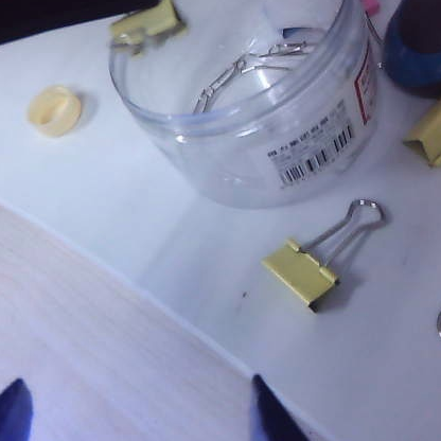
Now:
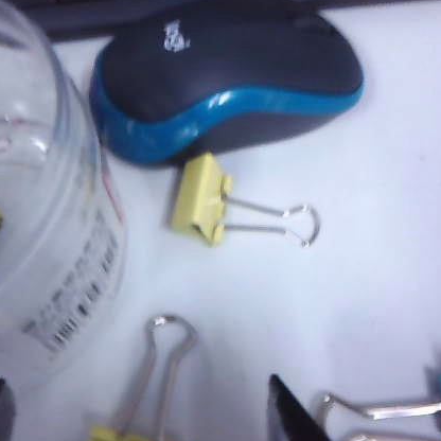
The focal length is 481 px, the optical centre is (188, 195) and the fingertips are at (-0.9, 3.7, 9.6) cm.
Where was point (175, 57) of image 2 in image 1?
out of view
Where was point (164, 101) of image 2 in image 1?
[440, 38]
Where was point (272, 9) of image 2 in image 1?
out of view
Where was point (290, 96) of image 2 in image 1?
out of view
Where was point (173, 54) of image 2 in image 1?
out of view
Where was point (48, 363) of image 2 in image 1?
[279, 188]
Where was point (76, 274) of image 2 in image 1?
[311, 135]
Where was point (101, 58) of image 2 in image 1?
out of view
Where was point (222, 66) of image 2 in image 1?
out of view
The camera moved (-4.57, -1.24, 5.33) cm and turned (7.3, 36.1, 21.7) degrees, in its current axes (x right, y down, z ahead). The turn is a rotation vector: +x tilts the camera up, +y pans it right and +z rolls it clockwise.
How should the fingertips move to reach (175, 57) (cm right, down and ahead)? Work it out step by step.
In image 1: out of view, so can't triangulate
Depth by eye: about 15.0 cm
Right of the camera = (x - centre x) * depth / focal length = (175 - 188) * 15.0 / 481 = -0.4 cm
Down from the camera = (y - centre y) * depth / focal length = (57 - 195) * 15.0 / 481 = -4.3 cm
Offset = (right, down, depth) - fingertips = (-0.4, -4.3, 15.0) - (-0.9, 3.7, 9.6) = (0.5, -8.0, 5.4) cm
If I closed now, would that point be between the fingertips? no
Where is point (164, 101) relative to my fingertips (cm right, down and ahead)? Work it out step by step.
In image 1: (440, 38)
Lens distortion: small
With the camera's turn undone = (440, 38) rotated by (-7.3, -36.1, -21.7) degrees = (65, 95)
Shift in x = 65 - 164 = -99 px
Pixels from centre = 65 - 188 = -123 px
Depth = (focal length * move right - pixels from centre * move ahead) / shift = (481 * (-4.57) - (-123) * 5.33) / (-99) = (-2198.17 - (-655.59)) / (-99) = -1542.58 / (-99) = 15.6 cm
Right of the camera = (x - centre x) * depth / focal length = (164 - 188) * 15.6 / 481 = -0.8 cm
Down from the camera = (y - centre y) * depth / focal length = (101 - 195) * 15.6 / 481 = -3.0 cm
Offset = (right, down, depth) - fingertips = (-0.8, -3.0, 15.6) - (-0.9, 3.7, 9.6) = (0.1, -6.7, 6.0) cm
If I closed now, would that point be between the fingertips? no
